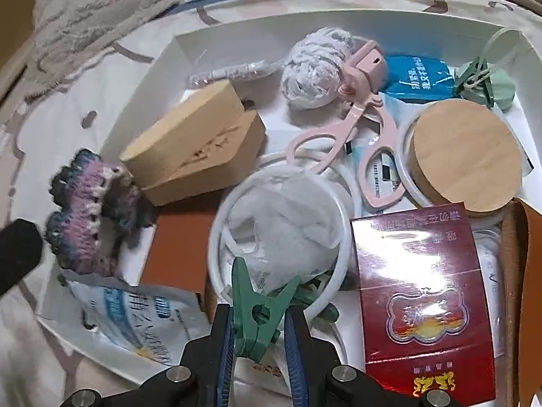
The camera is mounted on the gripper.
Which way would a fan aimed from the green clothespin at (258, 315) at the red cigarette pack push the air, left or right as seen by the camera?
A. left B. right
B

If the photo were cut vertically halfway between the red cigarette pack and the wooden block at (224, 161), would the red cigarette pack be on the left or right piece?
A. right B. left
A

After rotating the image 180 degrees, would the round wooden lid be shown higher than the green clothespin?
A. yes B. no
B

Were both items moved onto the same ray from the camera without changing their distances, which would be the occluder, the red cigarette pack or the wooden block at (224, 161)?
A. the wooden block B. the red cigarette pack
B

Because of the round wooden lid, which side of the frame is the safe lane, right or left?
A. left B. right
A

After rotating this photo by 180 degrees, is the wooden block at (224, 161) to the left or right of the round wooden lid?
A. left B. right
B

